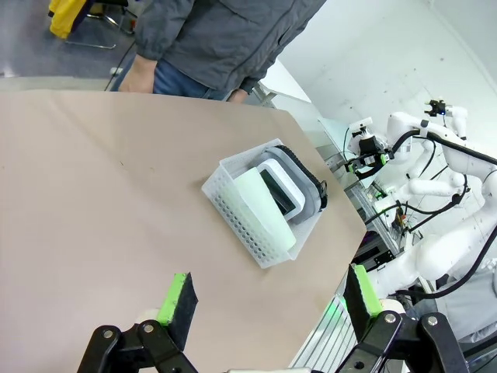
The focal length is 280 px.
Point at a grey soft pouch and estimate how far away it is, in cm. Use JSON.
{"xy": [313, 189], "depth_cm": 62.4}
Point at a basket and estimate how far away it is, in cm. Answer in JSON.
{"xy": [220, 188], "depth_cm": 49.9}
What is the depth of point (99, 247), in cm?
32.0
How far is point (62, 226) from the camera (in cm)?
29.6
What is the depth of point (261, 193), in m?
0.520
